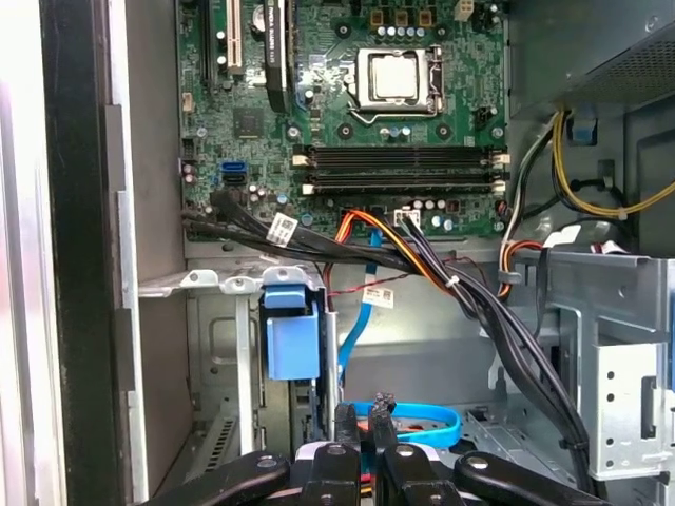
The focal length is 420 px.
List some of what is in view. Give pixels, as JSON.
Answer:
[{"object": "blue flat cable", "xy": [447, 433]}]

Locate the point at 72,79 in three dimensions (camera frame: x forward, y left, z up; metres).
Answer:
(0.147, 0.094, 0.064)

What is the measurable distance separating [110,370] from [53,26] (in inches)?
4.89

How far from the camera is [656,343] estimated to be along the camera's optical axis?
0.606 feet

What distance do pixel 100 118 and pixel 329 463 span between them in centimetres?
13.9

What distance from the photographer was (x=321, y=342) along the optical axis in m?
0.187

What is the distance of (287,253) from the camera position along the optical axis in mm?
256

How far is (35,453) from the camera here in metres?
0.150

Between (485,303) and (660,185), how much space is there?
0.178 meters

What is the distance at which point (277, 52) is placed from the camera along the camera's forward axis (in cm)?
23.7

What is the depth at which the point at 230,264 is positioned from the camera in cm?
31.8

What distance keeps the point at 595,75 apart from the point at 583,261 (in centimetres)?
11.2

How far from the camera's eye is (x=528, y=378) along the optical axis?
22.2cm

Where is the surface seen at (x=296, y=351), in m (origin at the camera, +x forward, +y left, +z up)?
(0.175, 0.016, -0.039)

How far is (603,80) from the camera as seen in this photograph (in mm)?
253

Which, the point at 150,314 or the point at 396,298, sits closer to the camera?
the point at 150,314

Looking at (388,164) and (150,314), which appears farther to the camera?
(388,164)

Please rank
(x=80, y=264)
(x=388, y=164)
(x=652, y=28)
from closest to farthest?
1. (x=80, y=264)
2. (x=652, y=28)
3. (x=388, y=164)
